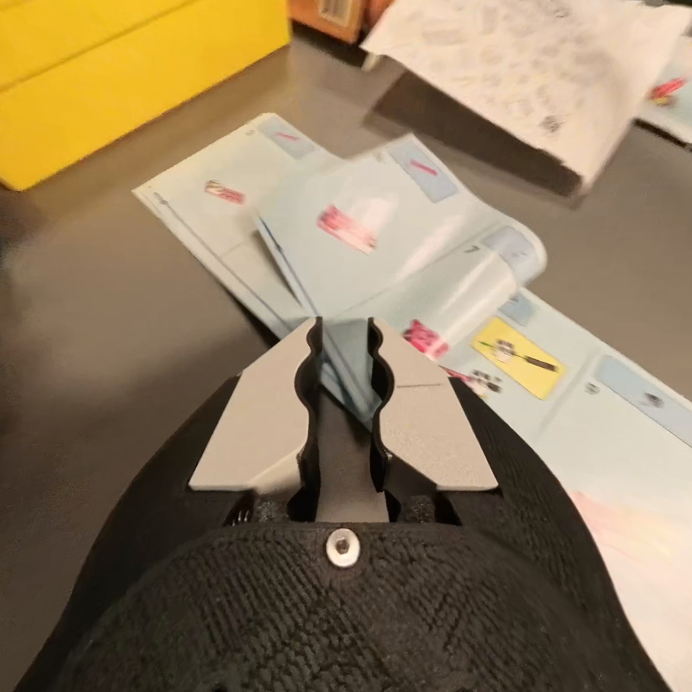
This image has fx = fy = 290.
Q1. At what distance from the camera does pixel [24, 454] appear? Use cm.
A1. 14.6 centimeters.

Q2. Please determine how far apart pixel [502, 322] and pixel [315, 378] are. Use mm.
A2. 111 millimeters.

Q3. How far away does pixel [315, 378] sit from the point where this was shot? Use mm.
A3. 156 millimeters.

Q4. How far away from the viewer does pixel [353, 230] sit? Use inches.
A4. 7.1 inches.

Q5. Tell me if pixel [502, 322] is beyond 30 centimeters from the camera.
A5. No.

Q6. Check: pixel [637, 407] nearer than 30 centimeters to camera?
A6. Yes.

